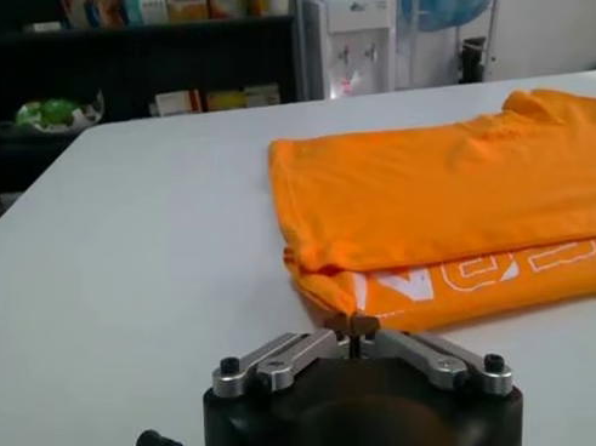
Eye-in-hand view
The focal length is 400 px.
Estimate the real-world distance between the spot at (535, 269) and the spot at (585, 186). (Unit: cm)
14.7 centimetres.
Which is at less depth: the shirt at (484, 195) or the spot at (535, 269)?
The spot at (535, 269).
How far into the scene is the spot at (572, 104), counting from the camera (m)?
0.479 metres.
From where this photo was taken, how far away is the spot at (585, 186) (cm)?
34.2 centimetres.
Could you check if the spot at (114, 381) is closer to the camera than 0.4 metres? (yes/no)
Yes.
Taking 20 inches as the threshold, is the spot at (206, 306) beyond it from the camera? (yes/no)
No.
